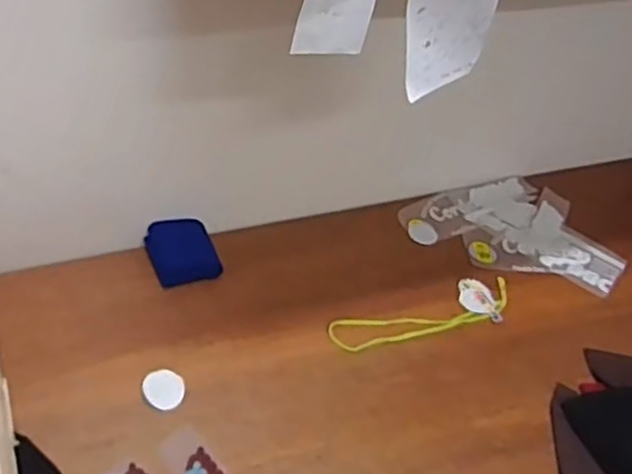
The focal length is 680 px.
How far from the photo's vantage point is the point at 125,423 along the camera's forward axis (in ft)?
3.11

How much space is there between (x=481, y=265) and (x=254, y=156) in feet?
1.54

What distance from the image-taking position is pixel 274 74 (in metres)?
1.09

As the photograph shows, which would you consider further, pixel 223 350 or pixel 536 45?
pixel 536 45

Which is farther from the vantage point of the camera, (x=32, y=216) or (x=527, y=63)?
(x=527, y=63)

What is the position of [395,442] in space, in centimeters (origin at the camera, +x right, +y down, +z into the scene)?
(10.1, 28.1, 101.2)

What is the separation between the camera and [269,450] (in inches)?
37.95

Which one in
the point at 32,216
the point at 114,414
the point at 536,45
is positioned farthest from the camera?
the point at 536,45

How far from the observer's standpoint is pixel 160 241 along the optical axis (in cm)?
116.5

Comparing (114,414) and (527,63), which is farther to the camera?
(527,63)

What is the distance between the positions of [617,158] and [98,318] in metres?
1.20

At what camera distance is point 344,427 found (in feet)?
3.33

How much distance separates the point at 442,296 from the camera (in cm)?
125.4

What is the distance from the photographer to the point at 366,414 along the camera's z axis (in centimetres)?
103.8

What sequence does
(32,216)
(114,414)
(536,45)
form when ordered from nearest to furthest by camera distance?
1. (114,414)
2. (32,216)
3. (536,45)

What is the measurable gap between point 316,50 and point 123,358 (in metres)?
0.60

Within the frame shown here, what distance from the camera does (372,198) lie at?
1.37m

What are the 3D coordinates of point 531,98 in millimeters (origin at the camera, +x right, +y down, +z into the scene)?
(423, -284, 1435)

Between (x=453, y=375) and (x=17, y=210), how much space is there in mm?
736

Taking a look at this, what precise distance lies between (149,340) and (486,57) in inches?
32.34

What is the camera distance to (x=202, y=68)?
1063mm

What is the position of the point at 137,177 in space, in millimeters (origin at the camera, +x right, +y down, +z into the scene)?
(-308, -101, 1130)

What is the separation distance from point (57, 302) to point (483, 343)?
2.278 feet
